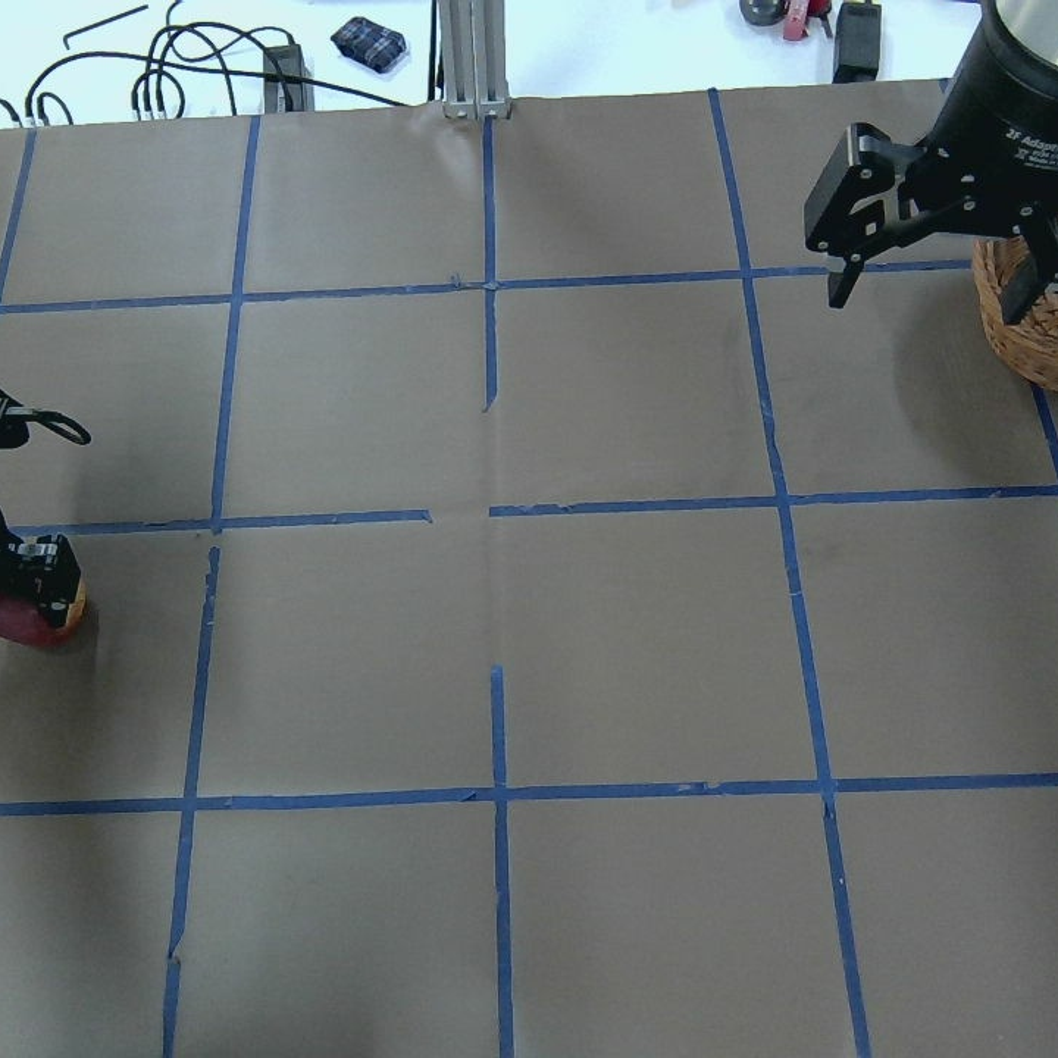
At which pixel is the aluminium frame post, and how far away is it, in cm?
(475, 59), 99.9 cm
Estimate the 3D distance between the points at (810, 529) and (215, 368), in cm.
55.4
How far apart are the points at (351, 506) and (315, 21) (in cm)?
70.4
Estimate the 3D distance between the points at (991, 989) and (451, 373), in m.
0.64
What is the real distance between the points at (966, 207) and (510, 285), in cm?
55.6
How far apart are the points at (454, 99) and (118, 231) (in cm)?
36.6
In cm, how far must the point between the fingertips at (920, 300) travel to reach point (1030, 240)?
7.6
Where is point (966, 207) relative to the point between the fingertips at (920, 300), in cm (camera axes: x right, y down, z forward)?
-1.8, -2.3, -8.7
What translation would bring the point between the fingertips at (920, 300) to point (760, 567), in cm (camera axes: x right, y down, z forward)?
-0.4, 15.6, 29.5
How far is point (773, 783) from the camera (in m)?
0.78
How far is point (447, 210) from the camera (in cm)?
102.9
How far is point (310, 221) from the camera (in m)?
1.03
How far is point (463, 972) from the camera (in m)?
0.73
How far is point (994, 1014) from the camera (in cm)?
70.7
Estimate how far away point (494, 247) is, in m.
1.00
